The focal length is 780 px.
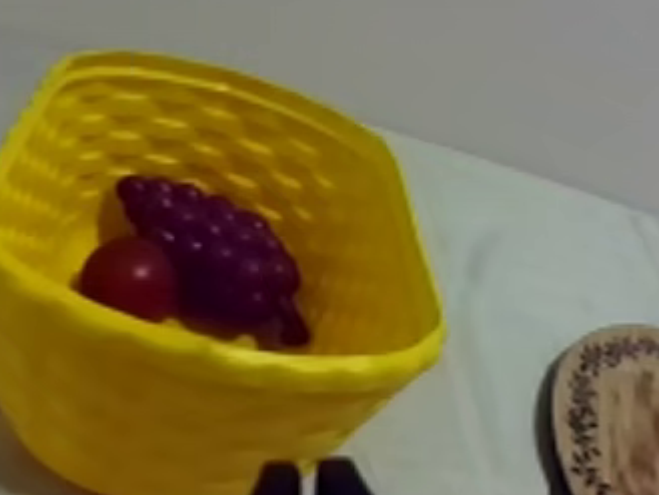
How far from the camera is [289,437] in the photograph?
0.945 feet

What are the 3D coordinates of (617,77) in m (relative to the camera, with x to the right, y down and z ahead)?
(0.279, -0.167, 0.703)

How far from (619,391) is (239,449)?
313mm

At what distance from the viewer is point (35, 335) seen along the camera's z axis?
253mm

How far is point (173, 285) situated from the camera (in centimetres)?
39.7

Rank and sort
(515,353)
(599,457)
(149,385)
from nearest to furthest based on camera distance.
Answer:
(149,385) < (599,457) < (515,353)

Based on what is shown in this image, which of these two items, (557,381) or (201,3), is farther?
(201,3)

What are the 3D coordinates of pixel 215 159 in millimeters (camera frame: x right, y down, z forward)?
(-67, -52, 453)

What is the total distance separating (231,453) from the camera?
0.287 m

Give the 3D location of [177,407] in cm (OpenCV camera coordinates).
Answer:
(-5.3, 5.6, 26.6)

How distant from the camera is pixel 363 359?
277mm

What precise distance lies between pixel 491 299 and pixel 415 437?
6.60 inches

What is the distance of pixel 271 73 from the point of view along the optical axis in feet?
2.251

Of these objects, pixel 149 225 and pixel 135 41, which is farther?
pixel 135 41

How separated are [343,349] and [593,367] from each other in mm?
217

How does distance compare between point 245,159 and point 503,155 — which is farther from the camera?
point 503,155

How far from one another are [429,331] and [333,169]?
0.540ft

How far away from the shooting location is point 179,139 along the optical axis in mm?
444

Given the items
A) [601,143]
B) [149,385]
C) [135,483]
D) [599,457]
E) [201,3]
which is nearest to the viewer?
[149,385]

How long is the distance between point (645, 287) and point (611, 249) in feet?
0.171

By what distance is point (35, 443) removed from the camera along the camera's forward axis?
0.297 m

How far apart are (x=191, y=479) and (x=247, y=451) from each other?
0.093 feet

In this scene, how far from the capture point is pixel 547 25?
674mm
